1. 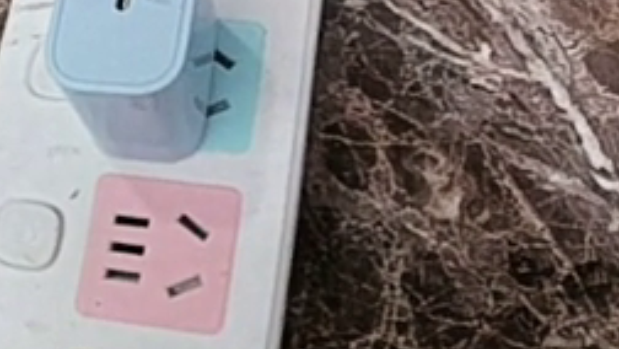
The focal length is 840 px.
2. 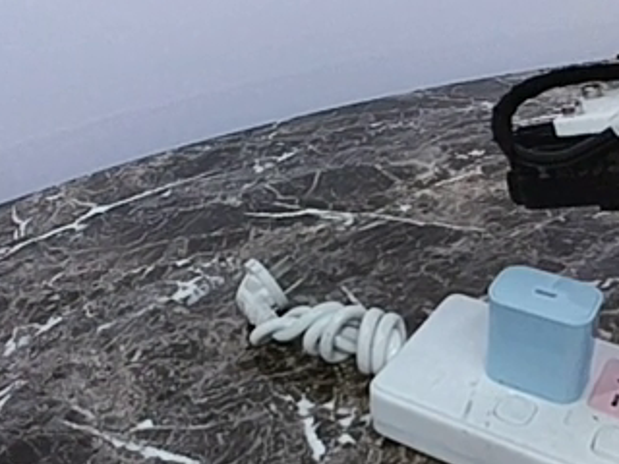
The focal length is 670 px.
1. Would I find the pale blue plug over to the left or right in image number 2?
right
